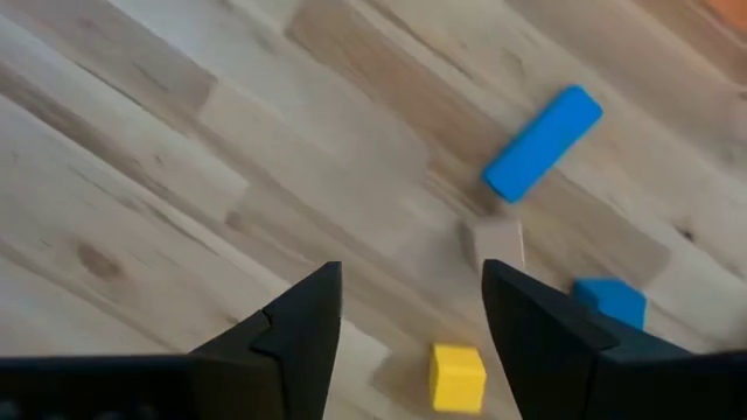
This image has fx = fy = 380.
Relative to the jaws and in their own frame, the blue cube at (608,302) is 12.6 cm to the right, 7.5 cm down and 9.6 cm forward.
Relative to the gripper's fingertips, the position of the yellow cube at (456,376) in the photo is lower.
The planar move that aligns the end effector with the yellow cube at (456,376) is 3.7 cm to the right and 12.4 cm down.
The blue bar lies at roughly 22.5 cm from the camera.
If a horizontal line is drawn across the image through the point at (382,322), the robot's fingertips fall above it.
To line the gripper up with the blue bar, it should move 8.6 cm to the right and 1.5 cm up.
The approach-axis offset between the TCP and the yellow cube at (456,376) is 8.8 cm.
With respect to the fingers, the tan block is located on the right.
